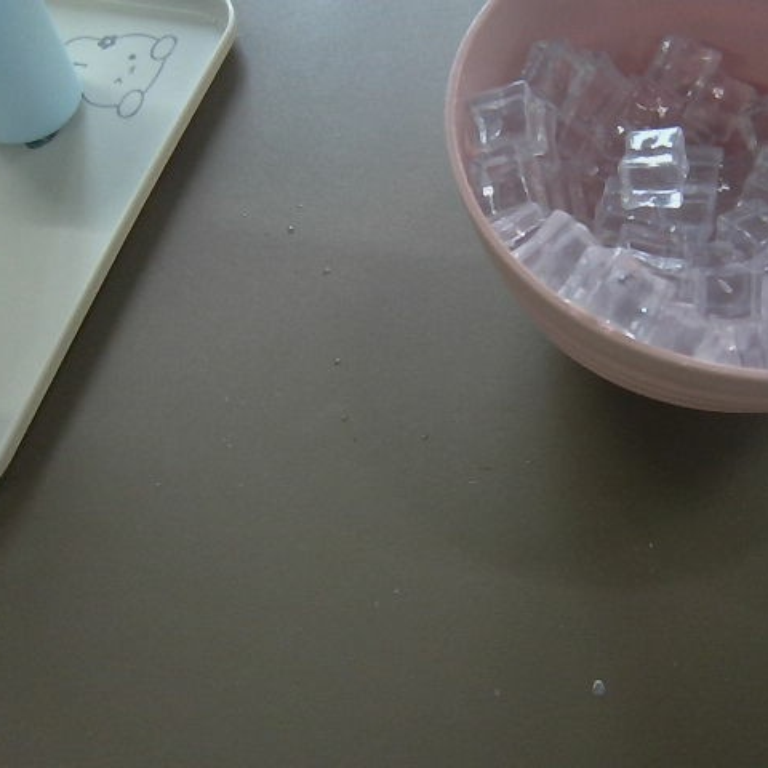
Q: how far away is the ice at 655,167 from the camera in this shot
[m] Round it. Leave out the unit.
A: 0.27
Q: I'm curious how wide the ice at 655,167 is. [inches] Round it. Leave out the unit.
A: 1
